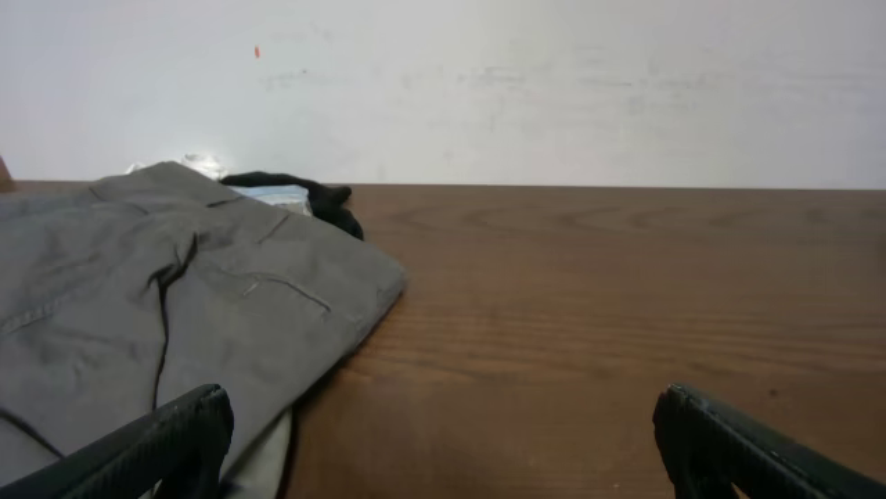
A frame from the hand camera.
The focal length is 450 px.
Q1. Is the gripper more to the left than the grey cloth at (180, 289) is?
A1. no

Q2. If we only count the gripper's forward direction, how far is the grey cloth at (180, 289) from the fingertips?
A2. The grey cloth at (180, 289): 0.22 m.

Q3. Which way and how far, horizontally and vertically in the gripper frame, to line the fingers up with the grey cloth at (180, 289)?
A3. Move the gripper 0.20 m left and 0.10 m down.

